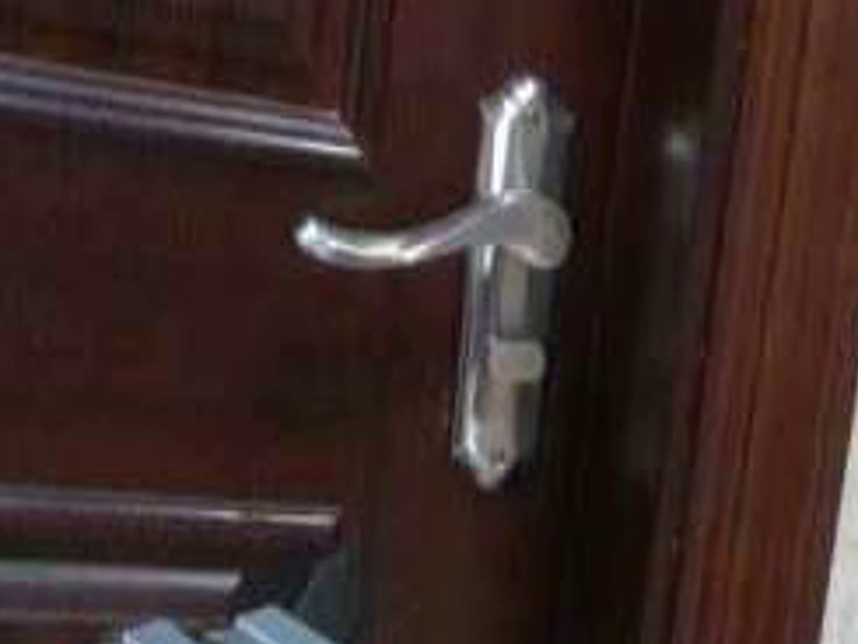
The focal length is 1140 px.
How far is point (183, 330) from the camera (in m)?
0.493
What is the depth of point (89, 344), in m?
0.482
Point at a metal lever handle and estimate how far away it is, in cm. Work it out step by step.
Position in the image: (516, 222)
Edges: (295, 229), (569, 229)
Span in pixels = 569 − 295 = 274 px
Actual span ≈ 11.5 cm
Distance from the camera = focal length × actual span ÷ span in pixels = 1140 × 11.5 ÷ 274 = 47.8 cm
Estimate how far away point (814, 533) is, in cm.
46.0
